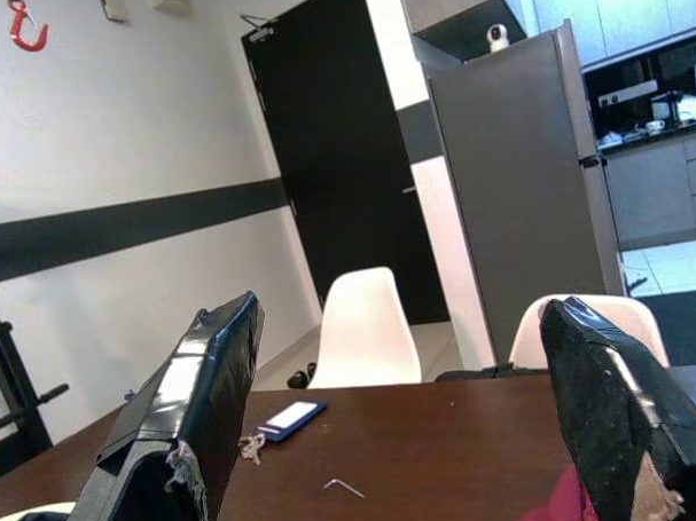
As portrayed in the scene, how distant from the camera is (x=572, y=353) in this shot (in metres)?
0.090

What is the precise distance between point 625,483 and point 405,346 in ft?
3.786

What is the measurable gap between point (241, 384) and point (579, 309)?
0.070 meters

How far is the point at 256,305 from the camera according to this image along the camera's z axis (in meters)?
0.107

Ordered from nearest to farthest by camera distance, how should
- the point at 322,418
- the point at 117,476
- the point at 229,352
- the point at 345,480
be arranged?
the point at 117,476
the point at 229,352
the point at 345,480
the point at 322,418

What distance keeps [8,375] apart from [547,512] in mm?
1602

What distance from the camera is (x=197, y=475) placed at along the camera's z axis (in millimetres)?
69

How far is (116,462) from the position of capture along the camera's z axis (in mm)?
65

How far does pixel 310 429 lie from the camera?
66.8 centimetres

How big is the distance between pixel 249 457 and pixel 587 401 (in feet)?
2.066

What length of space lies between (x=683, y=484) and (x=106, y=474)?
7.9 centimetres

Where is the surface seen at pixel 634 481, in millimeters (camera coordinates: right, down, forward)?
(44, 34, 70)

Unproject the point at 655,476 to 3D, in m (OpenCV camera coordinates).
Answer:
(0.044, 0.031, 0.066)

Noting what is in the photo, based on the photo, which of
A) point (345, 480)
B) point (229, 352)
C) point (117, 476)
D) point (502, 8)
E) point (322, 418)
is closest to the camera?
point (117, 476)

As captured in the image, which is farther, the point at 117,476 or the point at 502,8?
the point at 502,8

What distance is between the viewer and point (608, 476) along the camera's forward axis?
7.7cm

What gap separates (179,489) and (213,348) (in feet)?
0.075

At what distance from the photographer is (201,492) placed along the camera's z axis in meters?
0.070

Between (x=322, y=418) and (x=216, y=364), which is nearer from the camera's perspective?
(x=216, y=364)

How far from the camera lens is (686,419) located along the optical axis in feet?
0.218

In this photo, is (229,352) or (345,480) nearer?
(229,352)

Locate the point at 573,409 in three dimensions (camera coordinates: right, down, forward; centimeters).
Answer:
(4.4, 2.9, 9.0)

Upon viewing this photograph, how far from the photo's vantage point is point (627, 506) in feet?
0.238
